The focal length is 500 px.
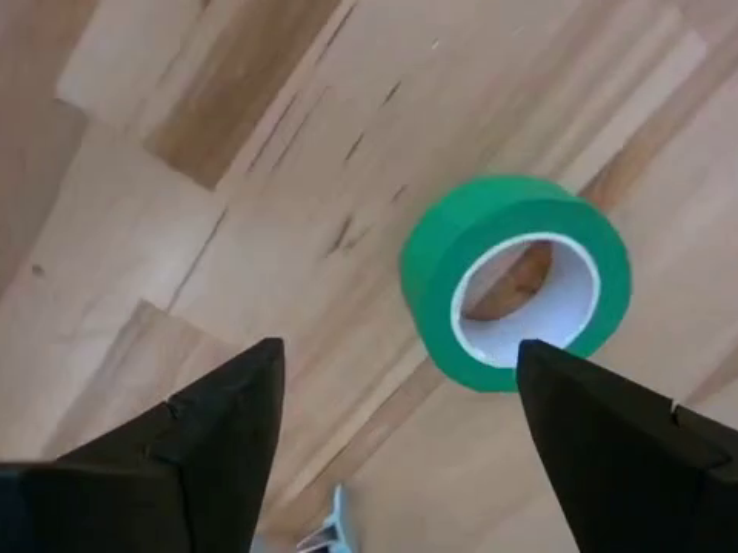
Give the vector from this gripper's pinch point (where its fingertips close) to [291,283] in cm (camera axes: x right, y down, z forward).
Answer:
(-3.1, -1.8, 4.5)

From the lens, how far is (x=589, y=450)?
0.257 ft

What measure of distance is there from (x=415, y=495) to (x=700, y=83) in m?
0.178

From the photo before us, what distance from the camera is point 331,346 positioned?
16.7cm

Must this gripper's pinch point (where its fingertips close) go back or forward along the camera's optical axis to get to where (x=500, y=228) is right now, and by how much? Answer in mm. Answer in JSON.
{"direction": "forward", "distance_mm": 22}

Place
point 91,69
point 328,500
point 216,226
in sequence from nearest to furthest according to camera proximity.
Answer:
point 91,69
point 216,226
point 328,500

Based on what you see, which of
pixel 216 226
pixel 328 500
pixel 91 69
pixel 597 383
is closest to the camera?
pixel 597 383

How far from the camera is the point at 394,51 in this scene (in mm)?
131

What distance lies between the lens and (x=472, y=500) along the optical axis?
215 millimetres

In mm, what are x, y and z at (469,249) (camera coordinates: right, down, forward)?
(27, -7, 133)

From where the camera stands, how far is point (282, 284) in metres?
0.154

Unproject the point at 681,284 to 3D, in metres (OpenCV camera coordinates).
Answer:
(0.114, 0.003, 0.183)

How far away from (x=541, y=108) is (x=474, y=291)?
5.9cm

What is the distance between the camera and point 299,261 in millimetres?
152

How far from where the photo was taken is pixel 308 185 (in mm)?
142

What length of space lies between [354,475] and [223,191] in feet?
0.404

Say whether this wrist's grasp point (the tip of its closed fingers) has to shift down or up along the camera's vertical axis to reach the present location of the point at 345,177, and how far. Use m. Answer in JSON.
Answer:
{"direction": "up", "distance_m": 0.048}

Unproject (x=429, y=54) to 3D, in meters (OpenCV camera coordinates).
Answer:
(0.016, -0.059, 0.133)

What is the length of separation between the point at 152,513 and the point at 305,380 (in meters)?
0.121

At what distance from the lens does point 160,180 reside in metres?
0.134

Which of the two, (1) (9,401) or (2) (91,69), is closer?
(2) (91,69)

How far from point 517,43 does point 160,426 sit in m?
0.128

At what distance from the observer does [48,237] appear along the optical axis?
0.135 meters

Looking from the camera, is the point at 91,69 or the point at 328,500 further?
the point at 328,500

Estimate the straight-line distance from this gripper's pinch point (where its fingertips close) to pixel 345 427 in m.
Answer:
0.085

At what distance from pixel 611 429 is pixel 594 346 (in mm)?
85

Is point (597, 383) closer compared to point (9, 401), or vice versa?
point (597, 383)
